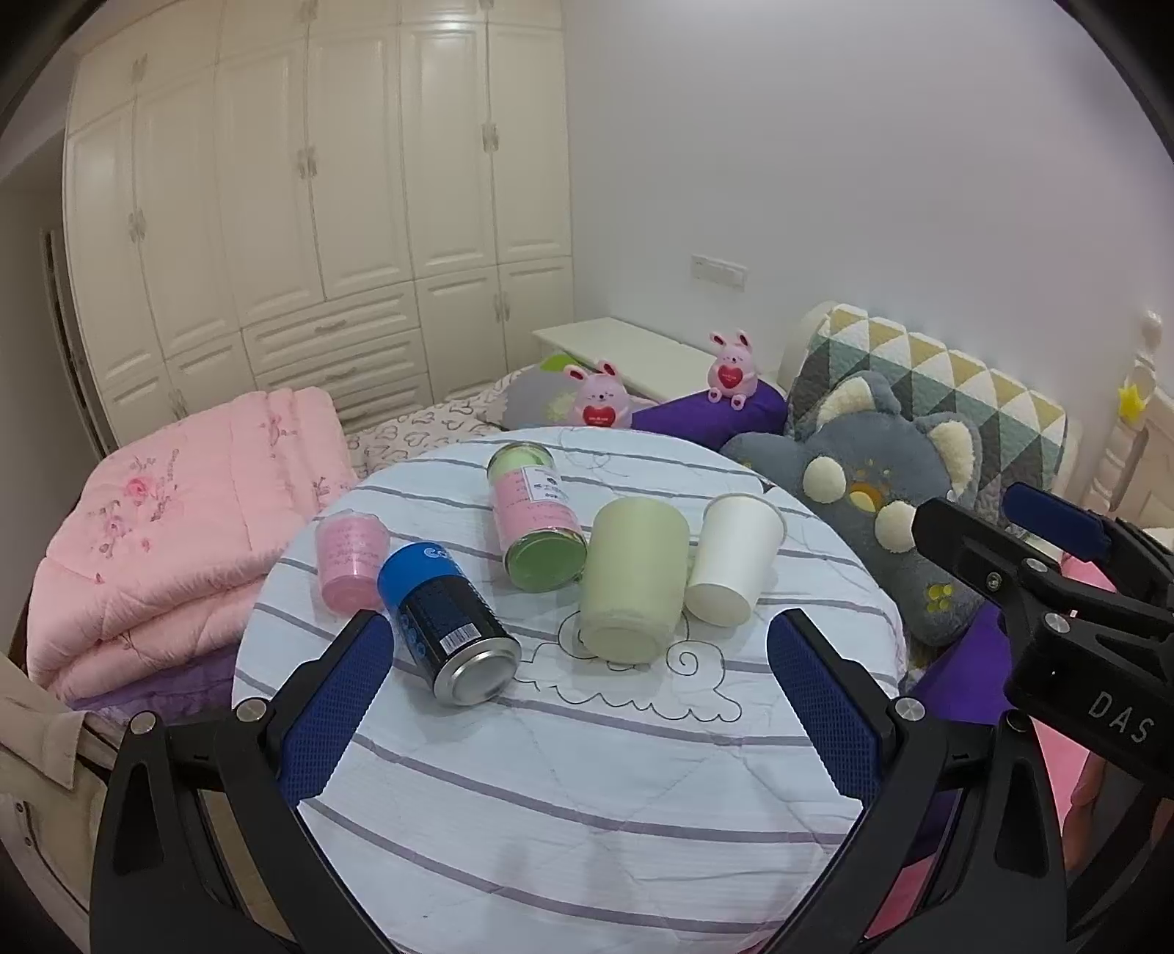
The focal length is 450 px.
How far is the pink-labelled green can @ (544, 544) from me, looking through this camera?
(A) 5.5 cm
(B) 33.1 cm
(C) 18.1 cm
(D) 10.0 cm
B

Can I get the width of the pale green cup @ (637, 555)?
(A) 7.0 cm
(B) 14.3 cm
A

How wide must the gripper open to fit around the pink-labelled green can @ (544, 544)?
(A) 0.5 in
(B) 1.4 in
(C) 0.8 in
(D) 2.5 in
D

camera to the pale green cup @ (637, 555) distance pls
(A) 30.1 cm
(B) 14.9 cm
A

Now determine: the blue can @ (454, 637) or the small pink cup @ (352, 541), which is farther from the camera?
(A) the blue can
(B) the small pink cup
B

